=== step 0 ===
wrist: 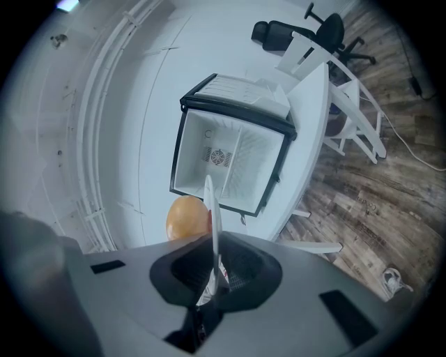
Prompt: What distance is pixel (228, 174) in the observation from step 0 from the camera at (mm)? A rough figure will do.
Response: 601 mm

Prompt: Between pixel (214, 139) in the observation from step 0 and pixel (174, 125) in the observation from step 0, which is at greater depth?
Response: Pixel (174, 125) in the observation from step 0

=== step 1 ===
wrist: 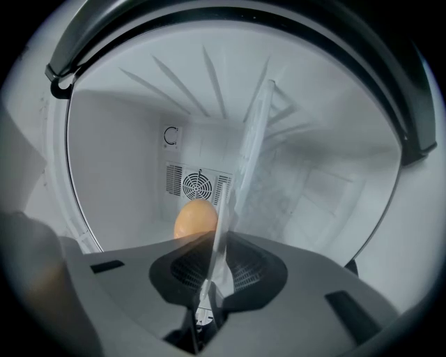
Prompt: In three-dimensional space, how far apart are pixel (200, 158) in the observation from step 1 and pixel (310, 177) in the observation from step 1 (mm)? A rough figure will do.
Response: 258 mm

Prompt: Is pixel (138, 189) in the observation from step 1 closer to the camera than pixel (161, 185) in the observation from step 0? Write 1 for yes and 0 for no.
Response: 1

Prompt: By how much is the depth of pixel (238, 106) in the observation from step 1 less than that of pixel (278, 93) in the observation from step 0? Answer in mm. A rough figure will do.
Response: 276 mm

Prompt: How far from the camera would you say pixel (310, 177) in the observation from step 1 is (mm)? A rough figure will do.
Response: 194 mm

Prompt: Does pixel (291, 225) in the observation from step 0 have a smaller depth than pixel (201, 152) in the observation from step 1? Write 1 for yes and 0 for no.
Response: 0

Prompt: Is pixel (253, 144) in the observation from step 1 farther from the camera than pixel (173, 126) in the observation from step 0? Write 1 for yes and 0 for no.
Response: 0

